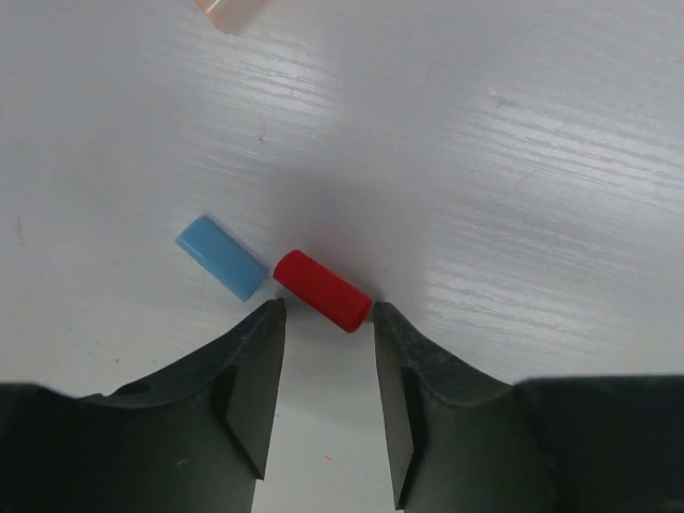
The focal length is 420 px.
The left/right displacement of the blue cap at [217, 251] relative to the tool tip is 3.6 cm left.
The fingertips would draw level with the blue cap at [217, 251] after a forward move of 0.8 cm.
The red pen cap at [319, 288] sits 14.1 cm from the camera.
